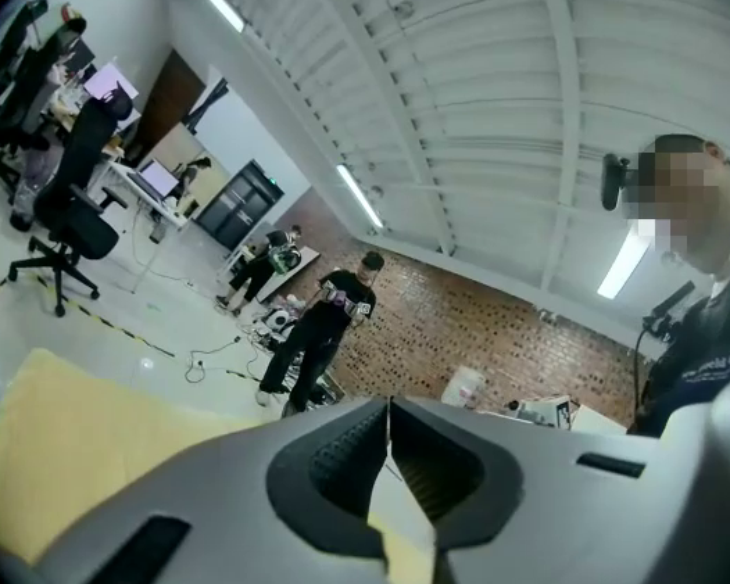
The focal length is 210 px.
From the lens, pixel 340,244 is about 4726 mm away.
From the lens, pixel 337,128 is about 2504 mm away.
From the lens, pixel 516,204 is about 1736 mm away.
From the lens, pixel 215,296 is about 2767 mm away.
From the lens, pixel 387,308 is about 3241 mm away.
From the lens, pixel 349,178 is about 2678 mm away.
